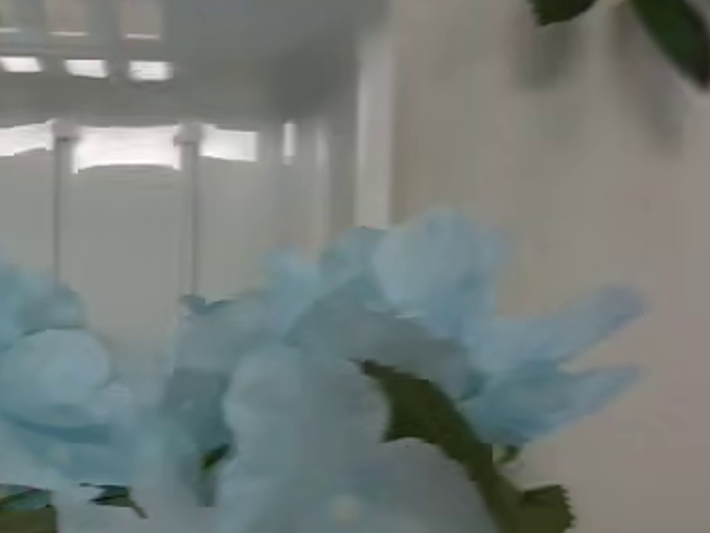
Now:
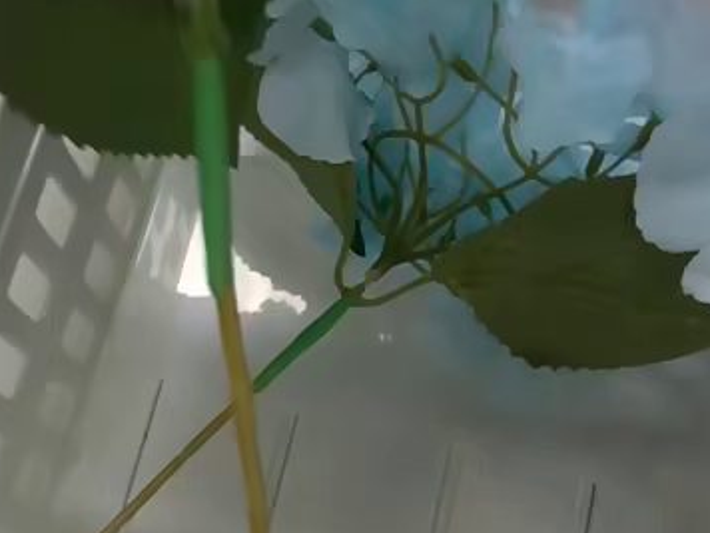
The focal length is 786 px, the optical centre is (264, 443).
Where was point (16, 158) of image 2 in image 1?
out of view
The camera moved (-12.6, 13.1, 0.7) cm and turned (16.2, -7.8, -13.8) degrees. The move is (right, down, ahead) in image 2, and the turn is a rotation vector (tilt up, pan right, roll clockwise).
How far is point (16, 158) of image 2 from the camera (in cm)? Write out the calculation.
In image 1: out of view, so can't triangulate
Depth ≈ 21.0 cm
